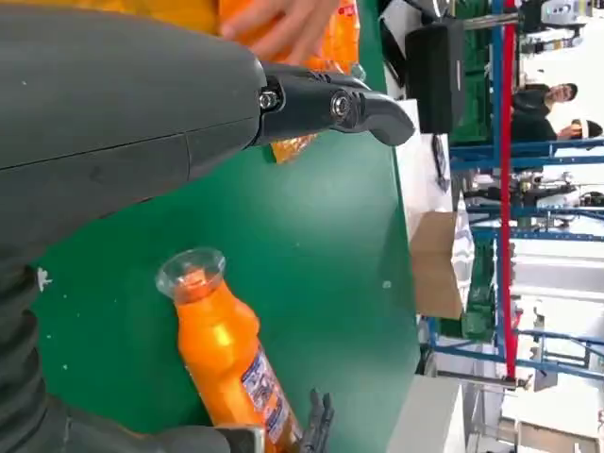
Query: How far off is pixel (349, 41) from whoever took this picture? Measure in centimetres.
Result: approximately 51.8 cm
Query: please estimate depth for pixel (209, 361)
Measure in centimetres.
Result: approximately 35.2 cm
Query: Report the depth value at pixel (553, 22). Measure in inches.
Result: approximately 81.0 in
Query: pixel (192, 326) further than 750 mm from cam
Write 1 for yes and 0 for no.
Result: 0
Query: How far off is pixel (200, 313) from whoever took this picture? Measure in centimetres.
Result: approximately 35.0 cm
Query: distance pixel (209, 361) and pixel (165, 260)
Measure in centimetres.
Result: approximately 9.7 cm
